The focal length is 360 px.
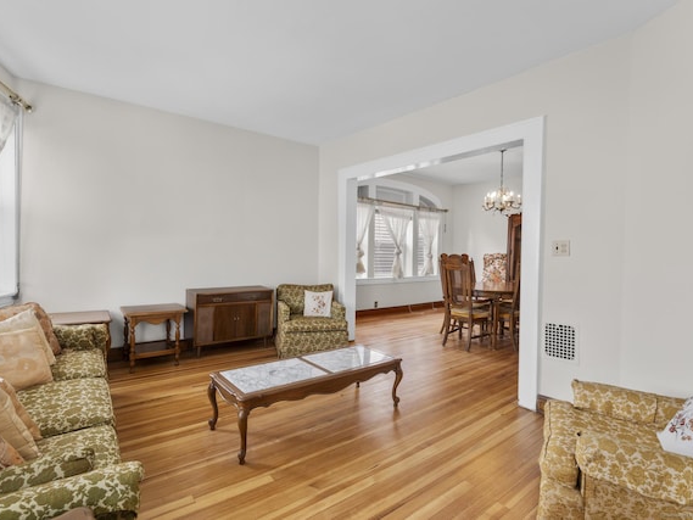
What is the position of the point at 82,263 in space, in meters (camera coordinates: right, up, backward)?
(-2.73, -0.04, -3.58)

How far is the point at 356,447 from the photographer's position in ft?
7.61

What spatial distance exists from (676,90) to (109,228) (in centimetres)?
487

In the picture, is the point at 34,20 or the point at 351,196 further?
the point at 351,196

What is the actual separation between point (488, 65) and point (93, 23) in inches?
117

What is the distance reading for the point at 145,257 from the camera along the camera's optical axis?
3945mm

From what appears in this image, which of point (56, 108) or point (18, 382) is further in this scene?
point (56, 108)

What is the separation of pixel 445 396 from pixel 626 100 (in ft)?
8.64

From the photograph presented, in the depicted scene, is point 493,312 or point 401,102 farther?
point 493,312

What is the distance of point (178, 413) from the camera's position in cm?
272

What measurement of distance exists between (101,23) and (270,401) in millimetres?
2814

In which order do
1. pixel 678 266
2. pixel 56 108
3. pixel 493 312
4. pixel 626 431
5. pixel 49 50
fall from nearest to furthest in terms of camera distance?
pixel 626 431 < pixel 678 266 < pixel 49 50 < pixel 56 108 < pixel 493 312

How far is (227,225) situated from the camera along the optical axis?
4509 mm

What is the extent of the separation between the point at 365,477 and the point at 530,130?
2.85 metres

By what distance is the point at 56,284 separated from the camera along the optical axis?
136 inches

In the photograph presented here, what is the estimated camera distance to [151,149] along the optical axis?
3.95 meters

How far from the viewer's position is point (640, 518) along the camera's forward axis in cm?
141

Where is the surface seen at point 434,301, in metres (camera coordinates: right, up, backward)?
(1.98, -0.94, -8.15)

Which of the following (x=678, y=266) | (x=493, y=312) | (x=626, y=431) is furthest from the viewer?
(x=493, y=312)

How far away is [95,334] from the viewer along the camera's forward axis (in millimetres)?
2844

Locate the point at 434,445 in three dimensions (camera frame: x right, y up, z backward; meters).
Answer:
(0.58, -1.23, -2.37)

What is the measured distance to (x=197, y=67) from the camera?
9.87 feet

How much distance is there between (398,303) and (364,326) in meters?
1.60
